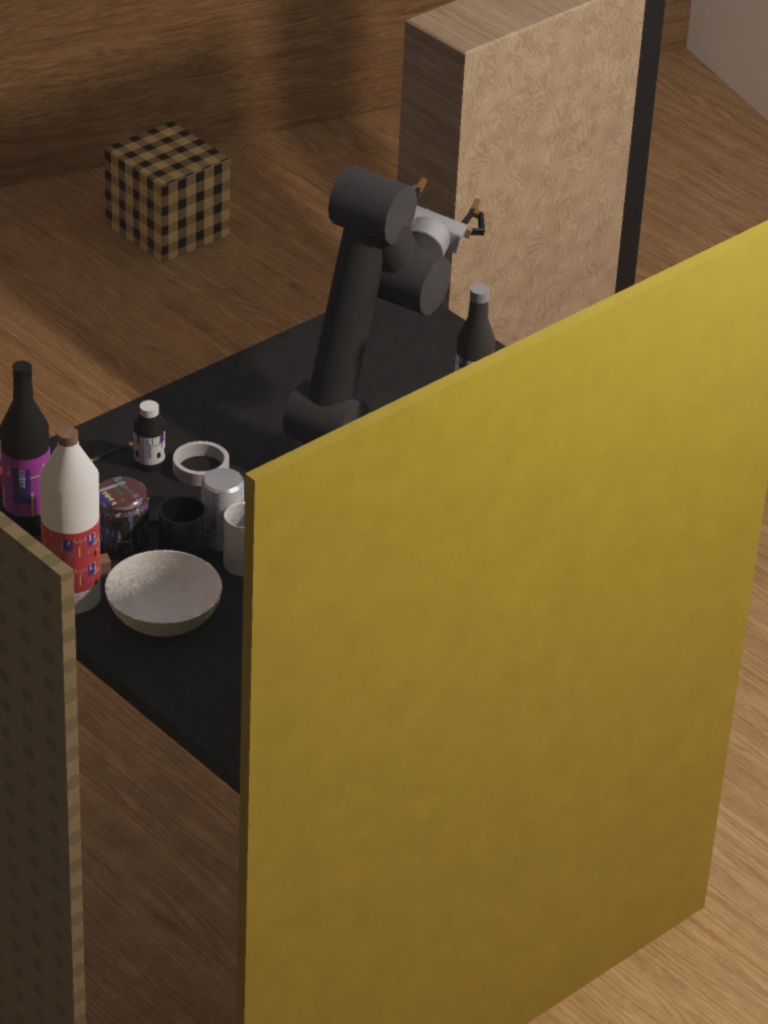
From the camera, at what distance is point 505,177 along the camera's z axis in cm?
553.9

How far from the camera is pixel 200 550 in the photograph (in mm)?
4689

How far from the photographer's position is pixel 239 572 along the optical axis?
15.393ft

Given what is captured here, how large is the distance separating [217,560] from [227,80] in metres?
2.94

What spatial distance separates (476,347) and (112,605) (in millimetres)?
689

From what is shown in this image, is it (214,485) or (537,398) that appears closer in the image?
(537,398)

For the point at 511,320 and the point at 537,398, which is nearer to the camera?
the point at 537,398

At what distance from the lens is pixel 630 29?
5579mm

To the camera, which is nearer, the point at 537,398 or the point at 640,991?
the point at 537,398

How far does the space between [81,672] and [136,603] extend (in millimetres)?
1304

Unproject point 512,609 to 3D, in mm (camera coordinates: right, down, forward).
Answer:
(194, 147, 4535)

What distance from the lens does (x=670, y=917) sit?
5381 mm

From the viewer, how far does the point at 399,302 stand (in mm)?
4766

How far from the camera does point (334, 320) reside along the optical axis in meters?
4.76

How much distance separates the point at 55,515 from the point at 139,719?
1.36m

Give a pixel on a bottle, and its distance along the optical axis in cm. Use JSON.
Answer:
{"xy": [149, 438], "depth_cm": 485.9}

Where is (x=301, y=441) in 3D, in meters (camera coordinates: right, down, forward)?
(-0.135, -0.115, 4.926)

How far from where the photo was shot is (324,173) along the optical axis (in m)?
7.43
